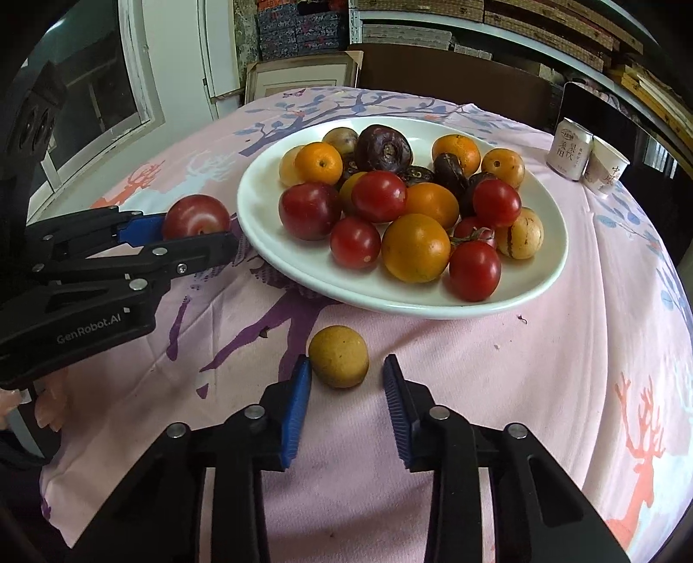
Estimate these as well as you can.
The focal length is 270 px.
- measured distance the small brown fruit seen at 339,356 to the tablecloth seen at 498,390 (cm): 8.6
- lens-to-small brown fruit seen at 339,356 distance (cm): 11.3
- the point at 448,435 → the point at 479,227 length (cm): 12.0
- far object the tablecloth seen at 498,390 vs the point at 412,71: point at 412,71
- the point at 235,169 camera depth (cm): 26.4
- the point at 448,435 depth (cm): 6.7
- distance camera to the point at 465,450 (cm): 6.1
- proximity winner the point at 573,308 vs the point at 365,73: point at 573,308
